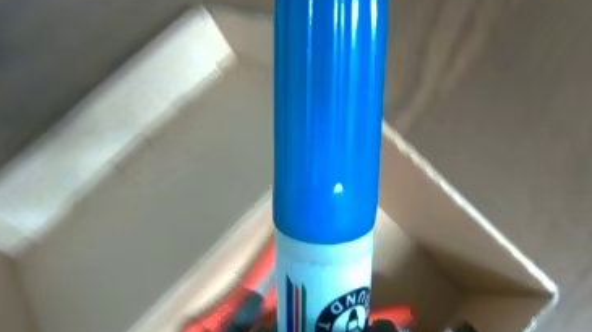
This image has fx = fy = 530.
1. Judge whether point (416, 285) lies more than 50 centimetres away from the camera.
no
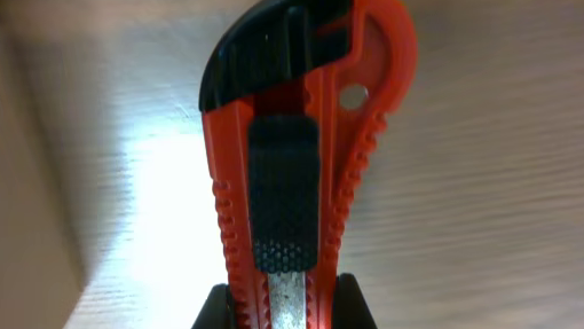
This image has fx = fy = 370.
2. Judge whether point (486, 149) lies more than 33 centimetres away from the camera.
no
